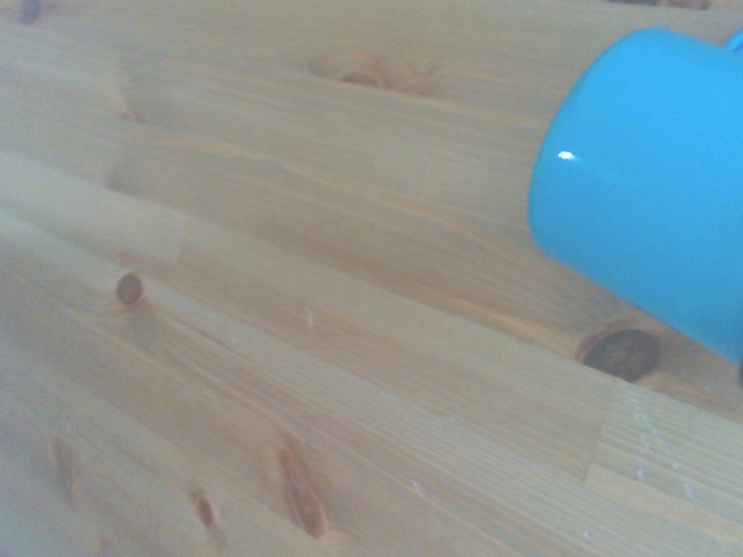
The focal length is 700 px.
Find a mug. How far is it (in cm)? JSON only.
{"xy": [635, 192], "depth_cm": 18.9}
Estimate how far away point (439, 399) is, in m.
0.320
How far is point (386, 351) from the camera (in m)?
0.336
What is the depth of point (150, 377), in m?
0.441
